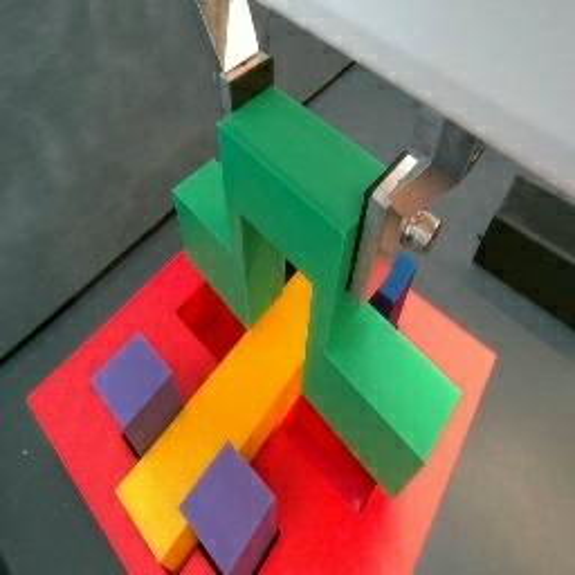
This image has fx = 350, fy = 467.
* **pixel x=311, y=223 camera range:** 123 mm.
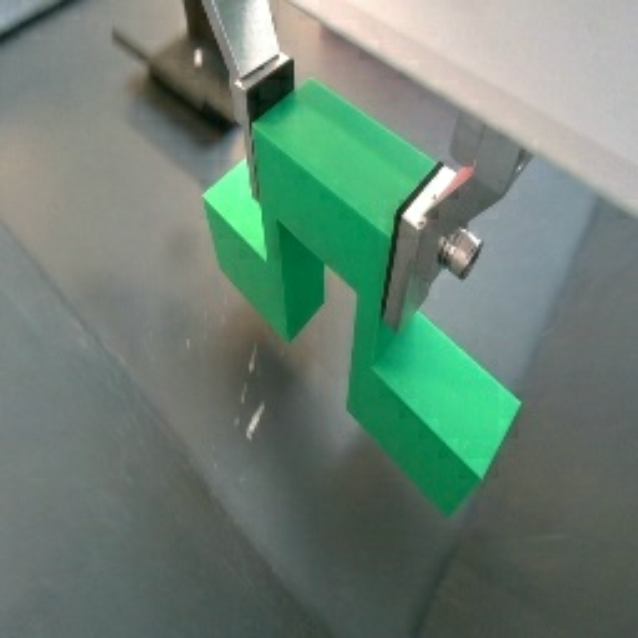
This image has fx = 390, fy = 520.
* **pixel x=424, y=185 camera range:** 114 mm.
